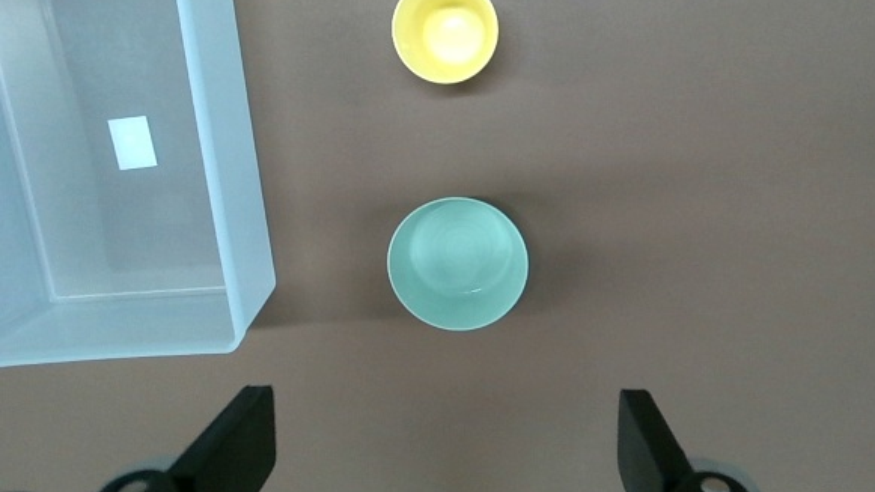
By how much, and which way, is the yellow cup seen at 445,30 off to the side of the gripper? 25 mm left
Could you estimate how far the yellow cup seen at 445,30 is from the camera? About 493 mm
Robot, is the pale green bowl seen at 458,262 under 200 mm from your finger tips? True or false? False
Determine, in the wrist camera frame, whether the TCP must shift up or down to point straight at the yellow cup seen at 445,30. Up
